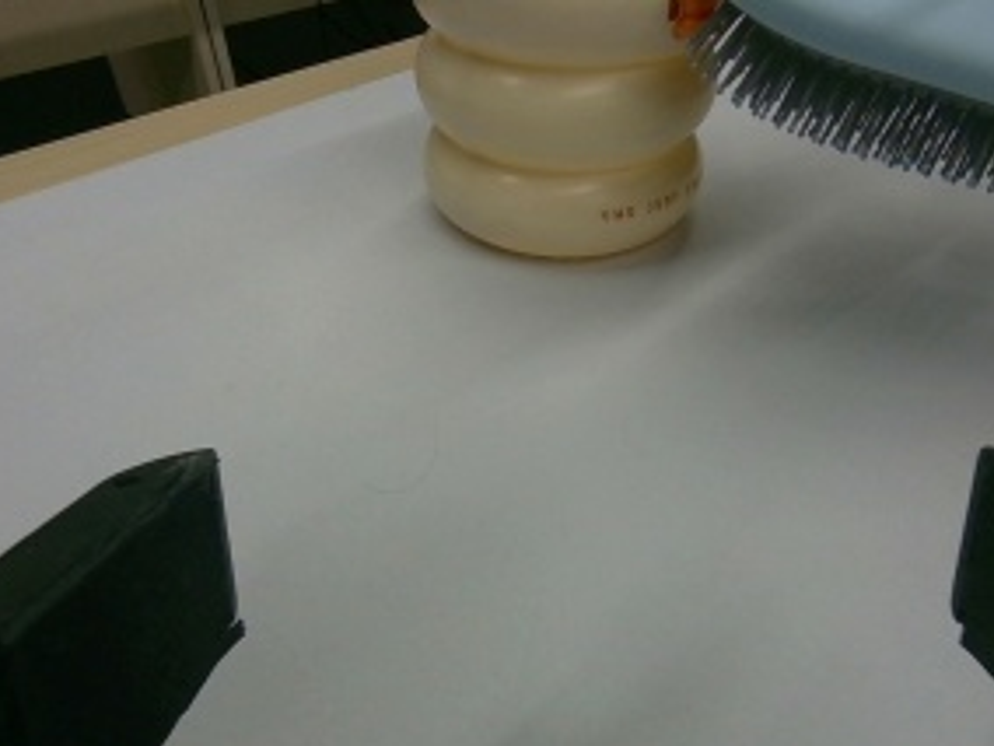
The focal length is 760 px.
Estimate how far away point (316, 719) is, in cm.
15.4
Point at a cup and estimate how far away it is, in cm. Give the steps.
Location: (561, 148)
Edges: (432, 129), (698, 129)
Size in pixels = 698 - 432 = 266 px
Actual size ≈ 8.8 cm
Depth = focal length · actual size / size in pixels = 760 · 8.8 / 266 = 25.1 cm
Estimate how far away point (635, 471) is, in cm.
20.4
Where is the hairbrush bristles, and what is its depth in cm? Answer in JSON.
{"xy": [894, 120], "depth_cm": 21.0}
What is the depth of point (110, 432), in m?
0.212
